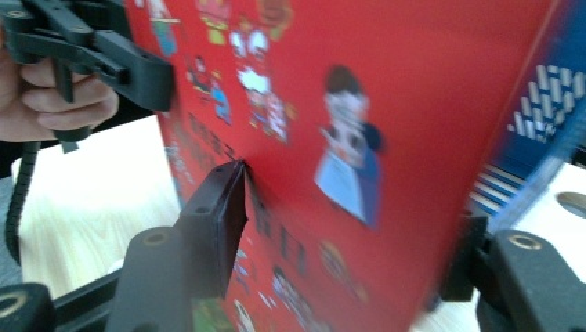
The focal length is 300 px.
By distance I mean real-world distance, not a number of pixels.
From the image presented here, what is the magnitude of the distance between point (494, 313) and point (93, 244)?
1.163ft

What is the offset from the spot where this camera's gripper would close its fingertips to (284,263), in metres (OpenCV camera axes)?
(-0.012, 0.031, 0.003)

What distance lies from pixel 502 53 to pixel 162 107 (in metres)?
0.138

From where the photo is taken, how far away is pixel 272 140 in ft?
0.275

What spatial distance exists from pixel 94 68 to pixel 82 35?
14 mm

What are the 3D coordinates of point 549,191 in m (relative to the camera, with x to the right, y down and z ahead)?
(0.316, 0.032, 0.366)

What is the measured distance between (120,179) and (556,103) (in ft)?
1.754

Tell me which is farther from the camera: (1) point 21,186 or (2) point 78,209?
(2) point 78,209

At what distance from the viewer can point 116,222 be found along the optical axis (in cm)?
33.4

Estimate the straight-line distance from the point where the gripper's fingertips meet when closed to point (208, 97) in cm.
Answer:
5.8

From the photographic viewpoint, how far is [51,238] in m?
0.317

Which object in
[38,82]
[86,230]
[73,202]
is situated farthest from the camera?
[73,202]

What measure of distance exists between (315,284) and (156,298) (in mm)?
55

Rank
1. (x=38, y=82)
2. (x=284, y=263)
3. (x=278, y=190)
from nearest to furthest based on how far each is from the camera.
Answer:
(x=278, y=190)
(x=284, y=263)
(x=38, y=82)

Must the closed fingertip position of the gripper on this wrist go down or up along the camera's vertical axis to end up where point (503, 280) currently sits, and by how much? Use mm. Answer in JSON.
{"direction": "down", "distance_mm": 17}

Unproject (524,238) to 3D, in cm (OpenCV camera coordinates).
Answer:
(5.3, 1.7, 6.7)

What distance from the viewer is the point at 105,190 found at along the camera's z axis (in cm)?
37.8

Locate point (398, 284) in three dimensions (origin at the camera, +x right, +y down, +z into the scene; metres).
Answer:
(0.023, 0.026, 0.065)

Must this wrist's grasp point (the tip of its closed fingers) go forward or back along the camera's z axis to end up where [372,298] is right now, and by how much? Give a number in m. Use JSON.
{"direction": "back", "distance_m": 0.038}

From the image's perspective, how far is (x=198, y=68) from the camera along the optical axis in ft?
0.399

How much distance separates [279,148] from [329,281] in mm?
41

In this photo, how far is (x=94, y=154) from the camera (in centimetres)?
44.2

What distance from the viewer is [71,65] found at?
0.458 feet

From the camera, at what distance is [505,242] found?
0.066 m

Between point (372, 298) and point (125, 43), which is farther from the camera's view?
point (125, 43)

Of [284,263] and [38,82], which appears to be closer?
[284,263]

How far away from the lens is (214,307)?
237 mm
